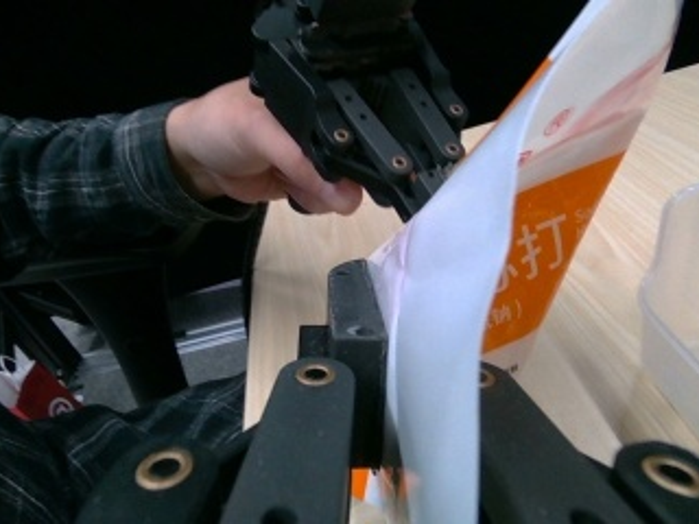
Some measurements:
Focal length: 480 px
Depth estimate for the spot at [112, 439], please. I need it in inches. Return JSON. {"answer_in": 12.7}
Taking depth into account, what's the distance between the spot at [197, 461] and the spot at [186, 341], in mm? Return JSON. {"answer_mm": 1348}
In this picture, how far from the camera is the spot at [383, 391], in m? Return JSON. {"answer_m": 0.079}
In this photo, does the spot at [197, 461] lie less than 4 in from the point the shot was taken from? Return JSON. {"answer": true}
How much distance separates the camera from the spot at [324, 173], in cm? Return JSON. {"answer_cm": 18.8}
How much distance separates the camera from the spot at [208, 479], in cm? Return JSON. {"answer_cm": 5.3}
